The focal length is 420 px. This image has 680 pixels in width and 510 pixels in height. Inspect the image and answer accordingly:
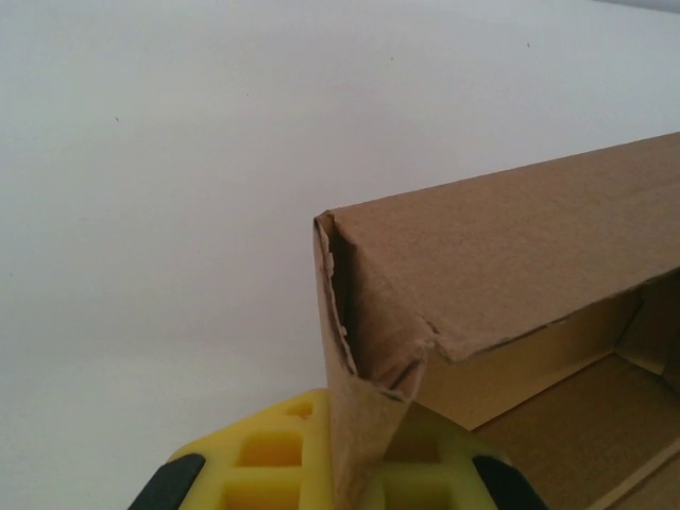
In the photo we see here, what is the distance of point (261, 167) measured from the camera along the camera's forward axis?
245 millimetres

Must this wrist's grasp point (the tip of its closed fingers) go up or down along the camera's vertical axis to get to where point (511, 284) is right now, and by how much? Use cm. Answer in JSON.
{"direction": "up", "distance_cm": 3.0}

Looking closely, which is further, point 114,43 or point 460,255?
point 114,43

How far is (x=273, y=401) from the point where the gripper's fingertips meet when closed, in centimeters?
11.8

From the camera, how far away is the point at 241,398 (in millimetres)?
198

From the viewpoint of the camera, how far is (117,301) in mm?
201

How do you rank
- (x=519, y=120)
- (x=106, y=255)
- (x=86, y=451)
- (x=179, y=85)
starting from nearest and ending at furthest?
(x=86, y=451) → (x=106, y=255) → (x=179, y=85) → (x=519, y=120)

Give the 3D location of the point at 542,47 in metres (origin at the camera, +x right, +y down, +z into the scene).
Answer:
(0.173, -0.174, 0.347)

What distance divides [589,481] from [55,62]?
0.331 meters

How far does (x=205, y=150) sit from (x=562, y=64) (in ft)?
0.988

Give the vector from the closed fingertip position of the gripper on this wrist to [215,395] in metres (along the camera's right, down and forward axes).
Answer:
(-0.059, 0.032, 0.103)

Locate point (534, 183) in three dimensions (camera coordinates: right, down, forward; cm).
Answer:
(4.9, -1.8, 10.2)

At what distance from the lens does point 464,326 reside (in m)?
0.062

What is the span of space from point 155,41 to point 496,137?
0.237 m

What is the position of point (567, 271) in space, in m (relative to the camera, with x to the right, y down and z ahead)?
(0.041, 0.003, 0.074)

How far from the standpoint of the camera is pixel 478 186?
101 millimetres

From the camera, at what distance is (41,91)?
0.231 meters

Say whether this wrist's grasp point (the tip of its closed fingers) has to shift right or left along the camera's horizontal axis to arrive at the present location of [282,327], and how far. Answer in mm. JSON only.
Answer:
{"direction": "left", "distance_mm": 30}

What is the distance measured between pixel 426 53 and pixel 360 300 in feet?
0.955

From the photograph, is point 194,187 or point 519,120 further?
point 519,120

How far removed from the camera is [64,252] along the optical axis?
0.204 m

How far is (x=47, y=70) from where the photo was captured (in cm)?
23.7

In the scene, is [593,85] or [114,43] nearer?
[114,43]

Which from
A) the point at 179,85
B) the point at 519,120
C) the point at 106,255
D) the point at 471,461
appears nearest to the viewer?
the point at 471,461

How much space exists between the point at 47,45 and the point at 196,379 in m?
0.215

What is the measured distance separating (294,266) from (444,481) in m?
0.176

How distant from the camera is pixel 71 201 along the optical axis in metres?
0.213
